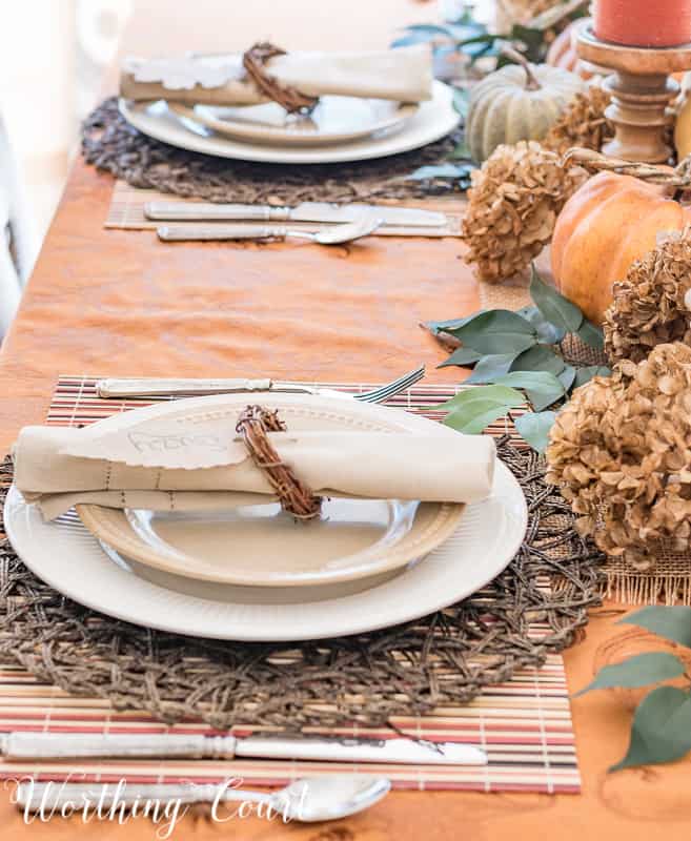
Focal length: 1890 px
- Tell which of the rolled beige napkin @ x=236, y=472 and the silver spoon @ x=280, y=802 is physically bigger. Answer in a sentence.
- That would be the rolled beige napkin.
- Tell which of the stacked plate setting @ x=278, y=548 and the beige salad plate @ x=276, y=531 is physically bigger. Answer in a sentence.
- That would be the stacked plate setting.
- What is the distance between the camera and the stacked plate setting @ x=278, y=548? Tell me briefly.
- Roughly 1023 mm.
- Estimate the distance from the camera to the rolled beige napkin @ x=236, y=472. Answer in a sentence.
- The depth is 1025 mm.
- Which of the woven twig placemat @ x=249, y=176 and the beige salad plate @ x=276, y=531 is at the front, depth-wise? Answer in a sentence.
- I'd say the beige salad plate.
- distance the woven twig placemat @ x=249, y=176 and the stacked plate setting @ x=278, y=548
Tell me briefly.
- Looks like 689 mm.
